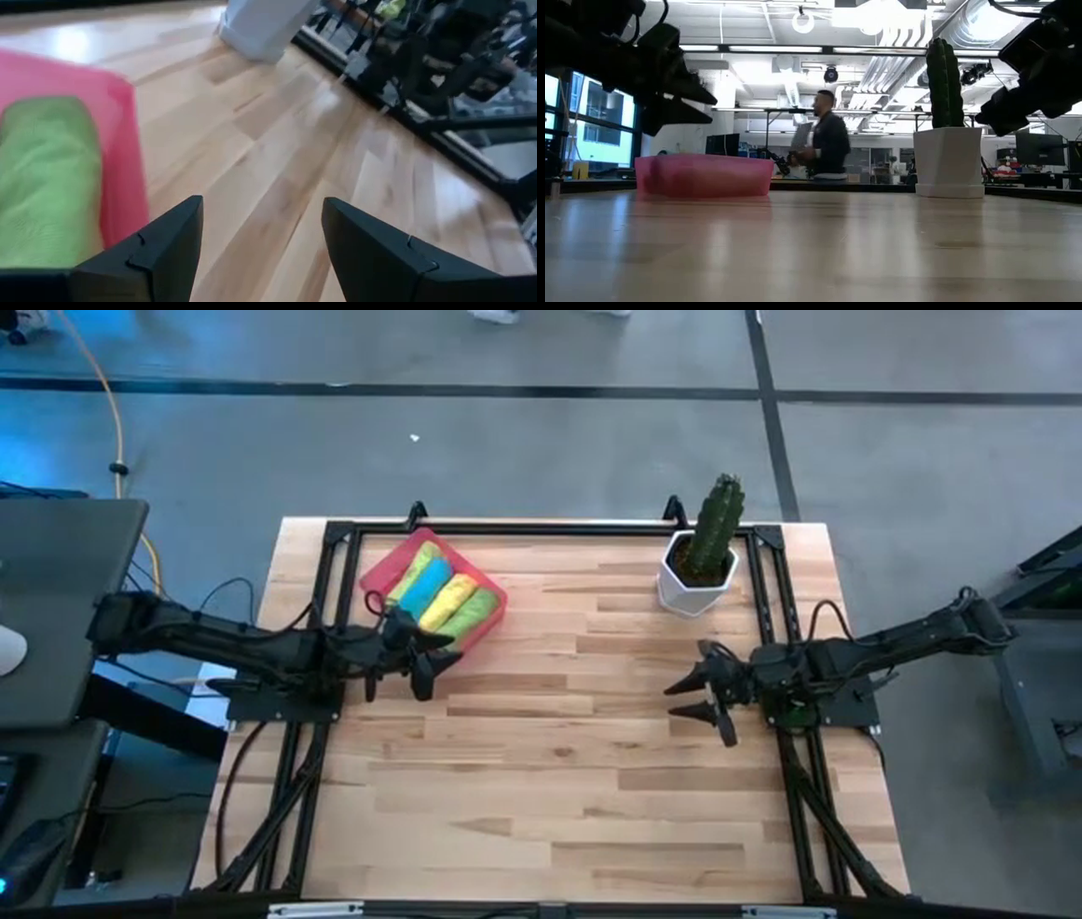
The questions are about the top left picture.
The side of the gripper that the green roll at (43, 175) is on is the left.
